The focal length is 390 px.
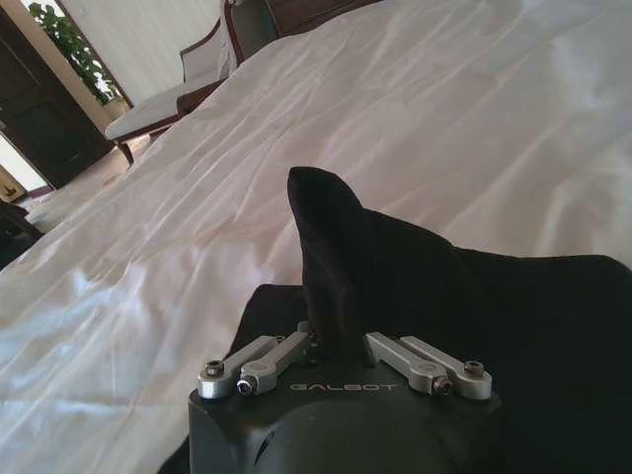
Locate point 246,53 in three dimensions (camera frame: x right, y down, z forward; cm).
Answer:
(-47.8, -136.5, 280.9)

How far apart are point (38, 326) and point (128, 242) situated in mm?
164

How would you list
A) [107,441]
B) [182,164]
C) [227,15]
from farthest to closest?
[227,15], [182,164], [107,441]

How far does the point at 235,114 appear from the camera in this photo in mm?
911

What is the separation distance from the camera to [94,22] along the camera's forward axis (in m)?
3.68

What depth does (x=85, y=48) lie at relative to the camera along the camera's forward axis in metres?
4.43

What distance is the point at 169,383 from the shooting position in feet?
1.05

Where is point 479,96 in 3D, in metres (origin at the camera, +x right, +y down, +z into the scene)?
(0.202, -0.175, 0.464)

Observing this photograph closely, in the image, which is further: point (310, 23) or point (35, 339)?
point (310, 23)

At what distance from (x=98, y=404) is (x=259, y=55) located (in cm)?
127.7

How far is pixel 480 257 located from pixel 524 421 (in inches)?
4.69

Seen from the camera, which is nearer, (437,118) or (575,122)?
(575,122)

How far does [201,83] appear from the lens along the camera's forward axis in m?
3.19

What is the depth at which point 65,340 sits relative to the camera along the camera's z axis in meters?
0.43

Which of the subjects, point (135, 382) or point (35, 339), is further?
point (35, 339)

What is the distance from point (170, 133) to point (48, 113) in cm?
427.1

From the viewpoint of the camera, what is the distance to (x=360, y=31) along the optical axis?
99.8 centimetres

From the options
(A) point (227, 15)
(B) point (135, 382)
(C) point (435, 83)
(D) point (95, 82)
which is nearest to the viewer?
(B) point (135, 382)

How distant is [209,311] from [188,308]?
2.9cm

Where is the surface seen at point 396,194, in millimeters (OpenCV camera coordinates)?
(86, -47, 392)

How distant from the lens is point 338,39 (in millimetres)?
998

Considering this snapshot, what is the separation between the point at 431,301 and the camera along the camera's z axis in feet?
0.84

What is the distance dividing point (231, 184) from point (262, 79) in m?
0.69
